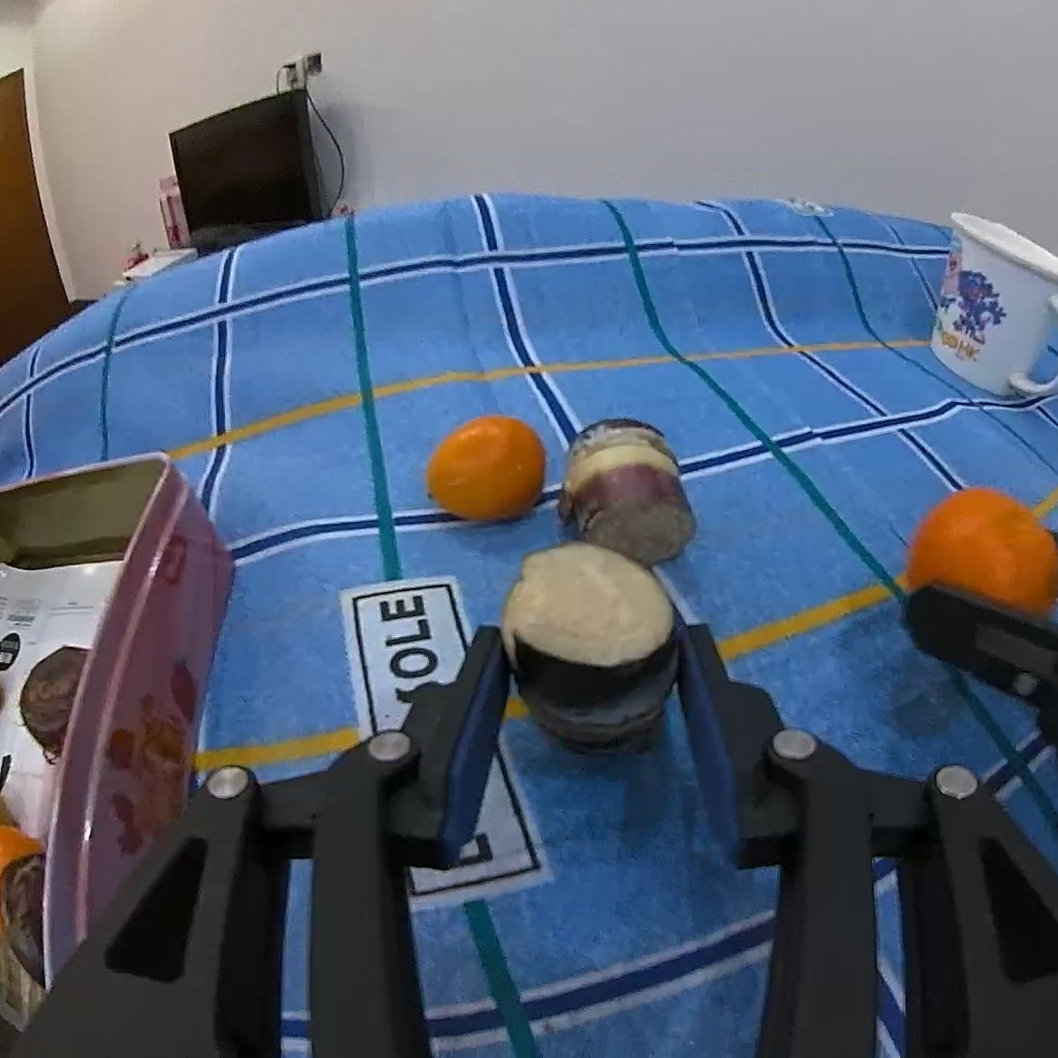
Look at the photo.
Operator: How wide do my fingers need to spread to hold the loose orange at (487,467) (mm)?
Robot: 41 mm
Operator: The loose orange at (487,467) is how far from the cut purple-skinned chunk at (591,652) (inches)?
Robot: 3.7 in
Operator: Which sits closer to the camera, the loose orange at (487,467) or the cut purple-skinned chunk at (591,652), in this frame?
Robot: the cut purple-skinned chunk
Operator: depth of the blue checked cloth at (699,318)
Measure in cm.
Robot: 29.8 cm
